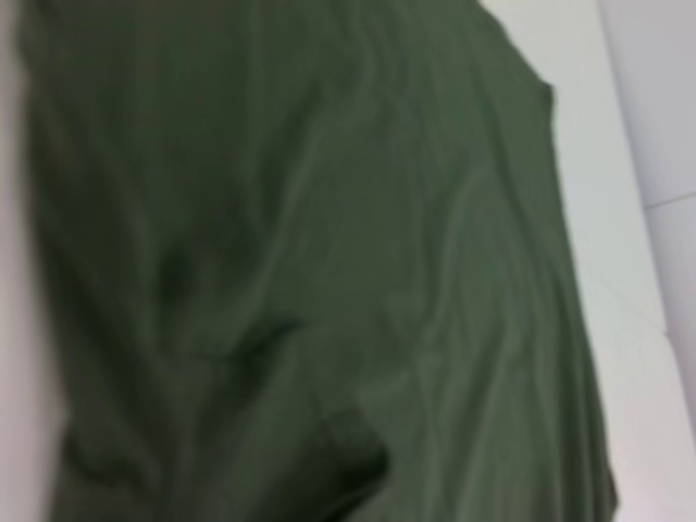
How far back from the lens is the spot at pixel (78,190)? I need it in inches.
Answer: 8
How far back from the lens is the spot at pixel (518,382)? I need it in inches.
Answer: 16
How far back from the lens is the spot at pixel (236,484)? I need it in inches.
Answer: 8
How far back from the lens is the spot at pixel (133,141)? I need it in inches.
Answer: 9
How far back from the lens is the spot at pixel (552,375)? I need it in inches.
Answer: 18
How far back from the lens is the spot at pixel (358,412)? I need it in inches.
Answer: 11
